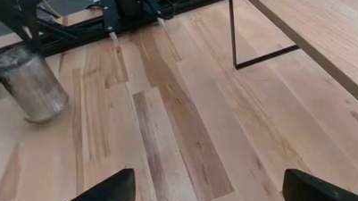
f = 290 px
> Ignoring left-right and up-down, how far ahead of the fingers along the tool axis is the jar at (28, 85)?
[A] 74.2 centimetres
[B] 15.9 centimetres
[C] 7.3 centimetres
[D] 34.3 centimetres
D
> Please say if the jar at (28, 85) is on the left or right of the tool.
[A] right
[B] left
B
